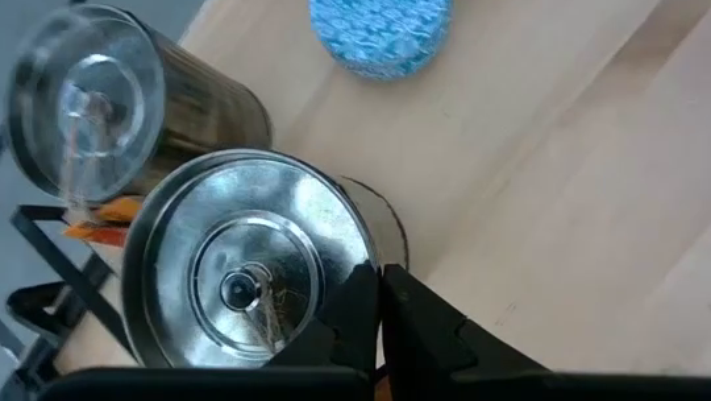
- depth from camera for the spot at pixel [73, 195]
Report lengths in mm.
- 156 mm
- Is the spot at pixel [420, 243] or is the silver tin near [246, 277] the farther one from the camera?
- The spot at pixel [420, 243]
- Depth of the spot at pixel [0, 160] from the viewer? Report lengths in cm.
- 150.8 cm
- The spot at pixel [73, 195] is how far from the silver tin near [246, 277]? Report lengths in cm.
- 9.0 cm
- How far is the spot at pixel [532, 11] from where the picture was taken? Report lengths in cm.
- 20.8 cm
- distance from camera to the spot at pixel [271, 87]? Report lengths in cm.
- 23.7 cm
